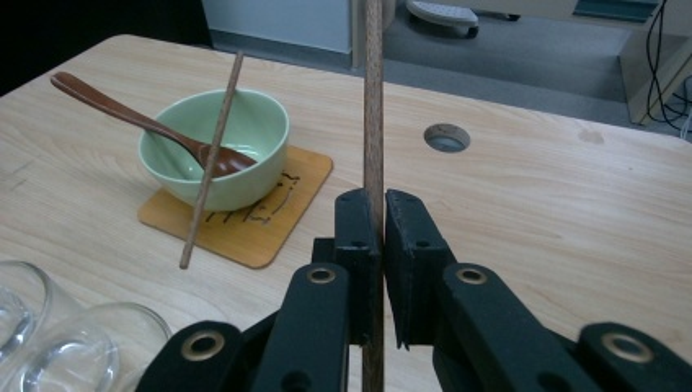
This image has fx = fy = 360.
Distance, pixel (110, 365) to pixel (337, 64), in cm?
160 centimetres
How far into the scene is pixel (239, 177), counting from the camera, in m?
0.26 metres
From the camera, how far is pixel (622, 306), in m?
0.26 metres
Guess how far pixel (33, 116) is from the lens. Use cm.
43 centimetres
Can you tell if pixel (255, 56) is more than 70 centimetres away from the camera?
yes
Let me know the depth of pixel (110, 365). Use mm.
200 millimetres
